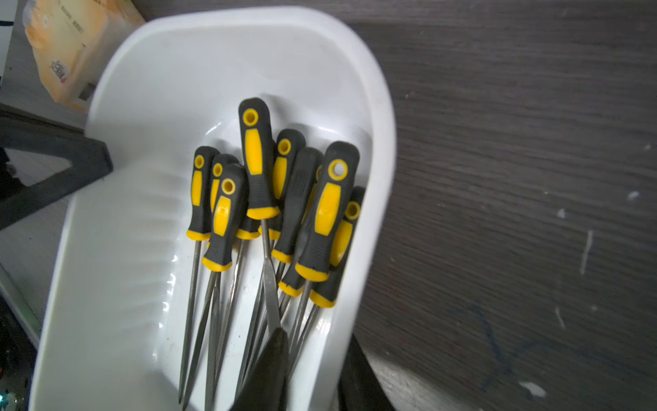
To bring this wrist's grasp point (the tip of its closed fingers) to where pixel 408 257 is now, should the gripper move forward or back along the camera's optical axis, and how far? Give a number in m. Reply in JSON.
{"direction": "forward", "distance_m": 0.020}

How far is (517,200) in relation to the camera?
3.89 inches

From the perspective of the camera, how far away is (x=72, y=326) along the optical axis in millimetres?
133

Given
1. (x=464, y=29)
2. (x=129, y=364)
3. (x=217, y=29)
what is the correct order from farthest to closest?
(x=129, y=364)
(x=464, y=29)
(x=217, y=29)

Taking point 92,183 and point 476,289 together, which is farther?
point 92,183

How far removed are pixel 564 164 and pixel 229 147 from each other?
6.90 inches

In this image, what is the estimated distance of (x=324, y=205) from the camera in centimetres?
9.7

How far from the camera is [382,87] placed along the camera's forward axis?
6.4 cm

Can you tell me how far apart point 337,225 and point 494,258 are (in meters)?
0.071

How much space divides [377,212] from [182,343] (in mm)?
177

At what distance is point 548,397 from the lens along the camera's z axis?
0.299 feet

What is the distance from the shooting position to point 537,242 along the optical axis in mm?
95

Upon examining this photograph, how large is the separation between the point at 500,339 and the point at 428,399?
42 millimetres

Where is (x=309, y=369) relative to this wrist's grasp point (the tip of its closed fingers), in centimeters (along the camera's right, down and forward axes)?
(-0.4, 3.1, 2.8)

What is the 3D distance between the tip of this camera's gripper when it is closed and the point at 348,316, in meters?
0.041

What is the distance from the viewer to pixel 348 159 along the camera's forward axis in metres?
0.093

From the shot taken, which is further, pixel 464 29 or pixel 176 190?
pixel 176 190

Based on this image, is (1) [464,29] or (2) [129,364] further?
(2) [129,364]

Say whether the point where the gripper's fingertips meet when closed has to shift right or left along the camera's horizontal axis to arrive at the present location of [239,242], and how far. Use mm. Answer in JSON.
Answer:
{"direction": "left", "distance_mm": 49}

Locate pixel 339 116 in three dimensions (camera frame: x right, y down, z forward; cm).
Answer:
(1.2, -4.3, 11.6)

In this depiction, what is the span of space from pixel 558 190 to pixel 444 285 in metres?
0.058

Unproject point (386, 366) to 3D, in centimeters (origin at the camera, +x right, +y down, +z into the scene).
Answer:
(2.1, 4.5, 7.0)

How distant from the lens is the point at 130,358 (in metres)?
0.161

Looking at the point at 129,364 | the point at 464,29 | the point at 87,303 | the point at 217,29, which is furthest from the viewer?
the point at 129,364

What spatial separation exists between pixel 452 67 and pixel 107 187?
195 millimetres

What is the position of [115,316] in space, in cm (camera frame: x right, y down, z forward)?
(-13.2, 6.7, 15.1)

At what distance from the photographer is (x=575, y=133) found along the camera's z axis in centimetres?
9.3
